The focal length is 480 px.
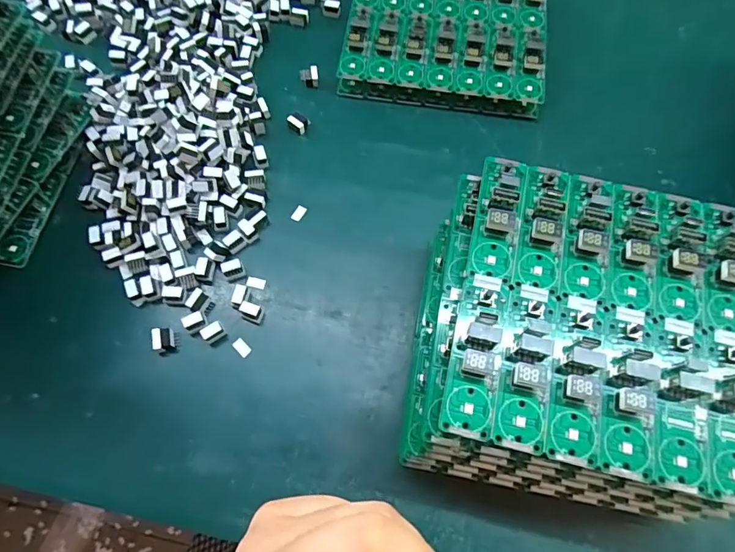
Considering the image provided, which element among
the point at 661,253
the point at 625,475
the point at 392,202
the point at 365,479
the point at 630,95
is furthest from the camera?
the point at 630,95

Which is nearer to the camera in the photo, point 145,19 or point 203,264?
point 203,264

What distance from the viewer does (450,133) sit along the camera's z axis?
34.5 centimetres

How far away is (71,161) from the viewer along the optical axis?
327mm

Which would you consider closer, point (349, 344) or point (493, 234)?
point (493, 234)

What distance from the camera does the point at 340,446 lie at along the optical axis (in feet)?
0.879

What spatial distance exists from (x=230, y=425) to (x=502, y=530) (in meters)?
0.160

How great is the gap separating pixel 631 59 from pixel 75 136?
41.5 centimetres

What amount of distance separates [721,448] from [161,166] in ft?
1.084

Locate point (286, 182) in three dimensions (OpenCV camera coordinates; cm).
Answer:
(-5.6, -6.4, 32.8)

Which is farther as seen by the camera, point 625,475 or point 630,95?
point 630,95

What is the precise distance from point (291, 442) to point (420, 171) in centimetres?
19.6

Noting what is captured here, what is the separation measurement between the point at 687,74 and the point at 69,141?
45.7cm

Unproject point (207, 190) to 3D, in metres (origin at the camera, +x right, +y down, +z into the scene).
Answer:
(-0.105, -0.056, 0.312)

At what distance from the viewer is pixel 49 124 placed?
31.2 centimetres

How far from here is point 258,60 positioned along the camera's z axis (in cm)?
36.2

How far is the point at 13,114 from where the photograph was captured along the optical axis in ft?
0.954

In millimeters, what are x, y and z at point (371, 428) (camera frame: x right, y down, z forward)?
(2, 86, 271)

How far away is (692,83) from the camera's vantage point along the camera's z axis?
366 mm

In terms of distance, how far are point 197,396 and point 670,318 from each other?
0.819 ft

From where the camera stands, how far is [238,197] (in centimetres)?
31.6

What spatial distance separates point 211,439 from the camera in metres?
0.269

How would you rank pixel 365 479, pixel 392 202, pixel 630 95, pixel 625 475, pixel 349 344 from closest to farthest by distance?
1. pixel 625 475
2. pixel 365 479
3. pixel 349 344
4. pixel 392 202
5. pixel 630 95
